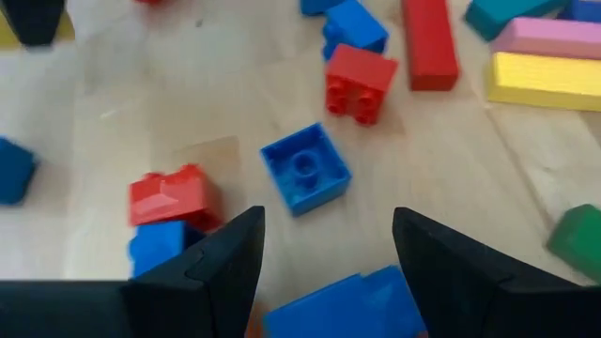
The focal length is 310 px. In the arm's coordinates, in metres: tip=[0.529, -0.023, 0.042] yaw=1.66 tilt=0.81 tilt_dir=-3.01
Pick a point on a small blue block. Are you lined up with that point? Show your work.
Small blue block: at (305, 169)
Spot straight below the gripper: (328, 249)
Error right in the picture: about -0.010 m
Error up in the picture: about 0.033 m
Picture right, in the arm's axes = (cos(yaw), sin(yaw)) = (cos(1.66), sin(1.66)) = (-0.089, 0.996)
Picture up, in the arm's axes = (-sin(yaw), cos(yaw)) = (-0.996, -0.089)
Move = error right * picture right + error up * picture up = -0.010 * (-0.089, 0.996) + 0.033 * (-0.996, -0.089) = (-0.032, -0.013) m
New position = tip + move = (0.529, -0.023) + (-0.032, -0.013) = (0.497, -0.036) m
Distance to move = sqrt((-0.032)^2 + (-0.013)^2) = 0.035 m
Lined up (within 0.02 m)? 0.035 >= 0.02, so no
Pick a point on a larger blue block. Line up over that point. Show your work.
Larger blue block: at (343, 305)
Spot straight below the gripper: (328, 249)
Error right in the picture: about 0.004 m
Error up in the picture: about -0.026 m
Picture right, in the arm's axes = (cos(yaw), sin(yaw)) = (cos(1.66), sin(1.66)) = (-0.089, 0.996)
Picture up, in the arm's axes = (-sin(yaw), cos(yaw)) = (-0.996, -0.089)
Move = error right * picture right + error up * picture up = 0.004 * (-0.089, 0.996) + (-0.026) * (-0.996, -0.089) = (0.026, 0.006) m
New position = tip + move = (0.529, -0.023) + (0.026, 0.006) = (0.555, -0.017) m
Distance to move = sqrt(0.026^2 + 0.006^2) = 0.027 m
Lined up before the move (within 0.02 m)? 0.027 >= 0.02, so no
